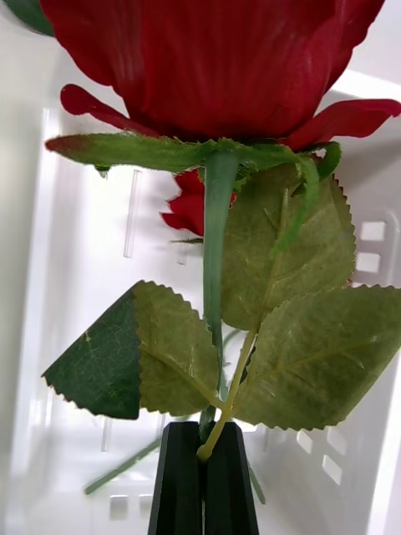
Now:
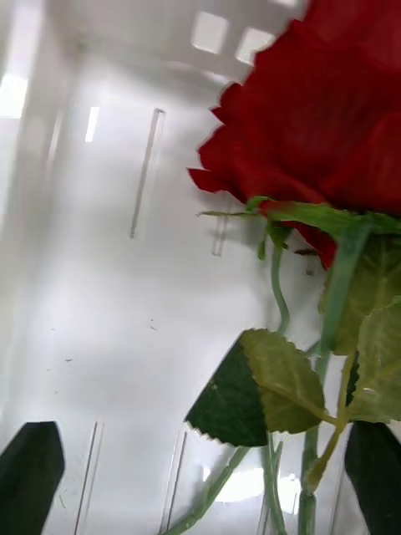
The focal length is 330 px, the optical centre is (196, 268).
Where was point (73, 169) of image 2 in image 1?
[84, 218]
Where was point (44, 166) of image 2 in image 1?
[66, 220]
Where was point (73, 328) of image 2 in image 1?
[92, 319]
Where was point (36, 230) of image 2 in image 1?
[64, 260]
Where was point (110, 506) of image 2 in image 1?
[124, 426]
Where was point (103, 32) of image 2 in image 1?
[96, 127]
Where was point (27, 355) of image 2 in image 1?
[65, 338]
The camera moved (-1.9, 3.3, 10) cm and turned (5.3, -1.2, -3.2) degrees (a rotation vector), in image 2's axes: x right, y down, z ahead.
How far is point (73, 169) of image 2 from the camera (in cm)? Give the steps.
In image 1: (84, 218)
Lens distortion: small
Corrected for the turn = (84, 218) rotated by (-5.3, 1.2, 3.2) degrees = (95, 243)
Shift in y = 243 - 169 = 74 px
Pixels from centre = 243 - 268 = -25 px
Depth = (focal length * move down - pixels from centre * move ahead) / shift = (330 * 3.3 - (-25) * 10) / 74 = (1089 - (-250)) / 74 = 1339 / 74 = 18.1 cm
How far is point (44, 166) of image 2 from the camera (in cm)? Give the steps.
In image 1: (66, 220)
Lens distortion: small
Corrected for the turn = (66, 220) rotated by (-5.3, 1.2, 3.2) degrees = (77, 244)
Shift in y = 244 - 166 = 78 px
Pixels from centre = 244 - 268 = -24 px
Depth = (focal length * move down - pixels from centre * move ahead) / shift = (330 * 3.3 - (-24) * 10) / 78 = (1089 - (-240)) / 78 = 1329 / 78 = 17.0 cm
